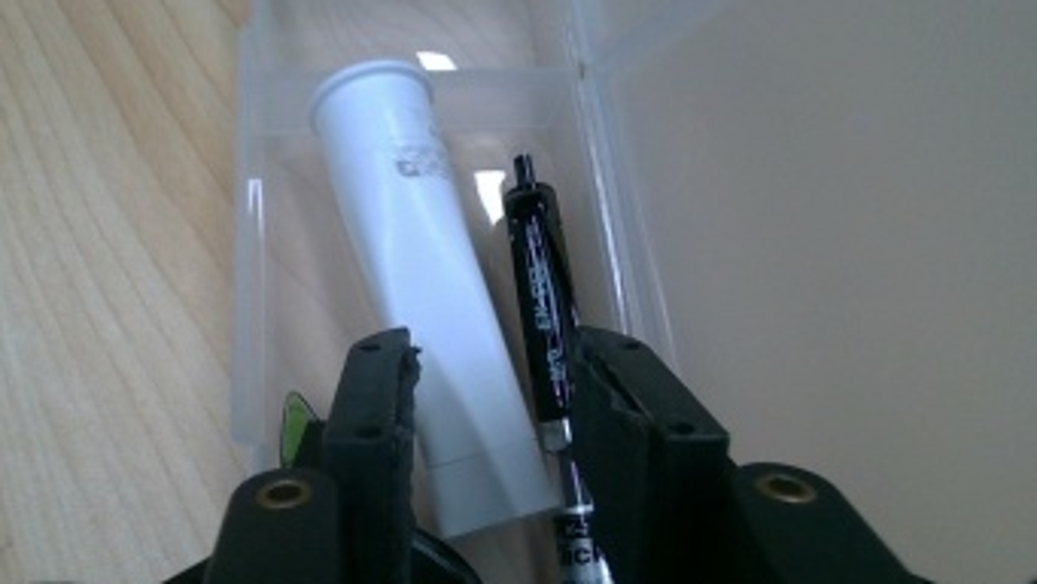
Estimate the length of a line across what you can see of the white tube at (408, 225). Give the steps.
Physical size ≈ 8.7 cm
Edge pixels: (359, 64), (499, 521)
Size in the image = √((499 − 359)² + (521 − 64)²) = 478 px
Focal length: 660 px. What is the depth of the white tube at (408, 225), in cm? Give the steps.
Depth = focal length × physical size / size in the image = 660 × 8.7 / 478 = 12.0 cm
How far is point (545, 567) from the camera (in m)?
0.126
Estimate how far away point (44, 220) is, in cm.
14.0
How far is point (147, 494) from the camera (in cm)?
12.4
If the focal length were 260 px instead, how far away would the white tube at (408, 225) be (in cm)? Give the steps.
Depth = focal length × physical size / size in the image = 260 × 8.7 / 478 = 4.7 cm
